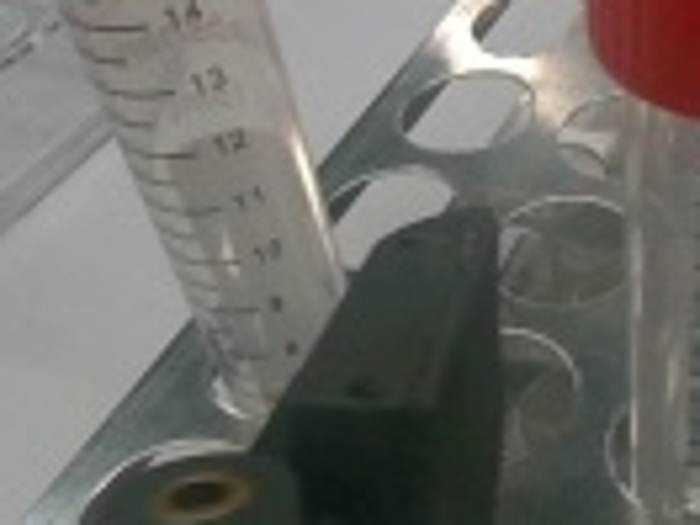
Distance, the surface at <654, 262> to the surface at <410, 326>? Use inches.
My estimate is 0.7 in.

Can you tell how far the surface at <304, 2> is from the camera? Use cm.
The surface at <304, 2> sits about 34.1 cm away.

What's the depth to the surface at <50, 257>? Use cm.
27.8 cm from the camera.

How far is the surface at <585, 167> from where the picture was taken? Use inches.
Close to 5.8 in.

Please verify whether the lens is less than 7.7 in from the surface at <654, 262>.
yep

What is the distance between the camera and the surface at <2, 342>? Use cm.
Close to 26.1 cm.

